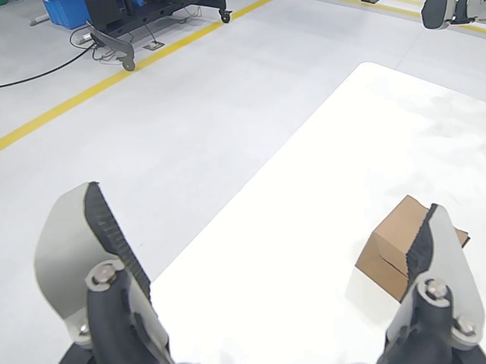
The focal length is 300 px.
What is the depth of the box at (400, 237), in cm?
36.0
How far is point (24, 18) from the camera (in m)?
2.54
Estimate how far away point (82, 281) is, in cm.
8.1
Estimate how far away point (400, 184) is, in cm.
49.1
